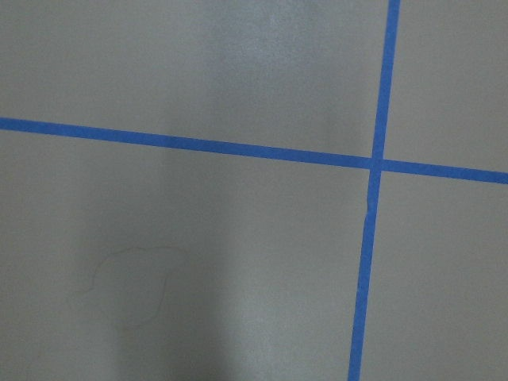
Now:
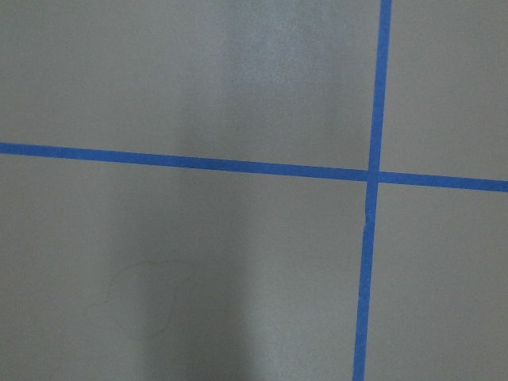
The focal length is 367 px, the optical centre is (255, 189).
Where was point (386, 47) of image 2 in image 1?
[394, 29]
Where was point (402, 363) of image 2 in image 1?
[400, 357]
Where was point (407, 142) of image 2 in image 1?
[412, 129]
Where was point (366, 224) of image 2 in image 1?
[367, 213]
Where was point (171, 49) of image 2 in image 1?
[167, 21]
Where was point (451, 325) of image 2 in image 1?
[450, 320]
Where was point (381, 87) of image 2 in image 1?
[387, 71]
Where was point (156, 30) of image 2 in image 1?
out of view
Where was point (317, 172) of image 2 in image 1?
[319, 158]
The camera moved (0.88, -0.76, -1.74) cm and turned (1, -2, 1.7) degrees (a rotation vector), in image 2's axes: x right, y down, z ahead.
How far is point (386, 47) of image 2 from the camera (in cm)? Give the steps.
In image 1: (394, 29)
Lens distortion: small
Corrected for the turn = (394, 29) rotated by (-1, 2, -1.7) degrees = (403, 30)
Shift in x = 403 - 386 = 17 px
Pixels from centre = 403 - 255 = 148 px
Depth = (focal length * move right - pixels from centre * move ahead) / shift = (367 * 0.88 - 148 * (-1.74)) / 17 = (322.96 - (-257.52)) / 17 = 580.48 / 17 = 34.1 cm
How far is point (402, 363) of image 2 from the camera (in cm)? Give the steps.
In image 1: (400, 357)
Lens distortion: small
Corrected for the turn = (400, 357) rotated by (-1, 2, -1.7) degrees = (421, 363)
Shift in x = 421 - 402 = 19 px
Pixels from centre = 421 - 255 = 166 px
Depth = (focal length * move right - pixels from centre * move ahead) / shift = (367 * 0.88 - 166 * (-1.74)) / 19 = (322.96 - (-288.84)) / 19 = 611.8 / 19 = 32.2 cm
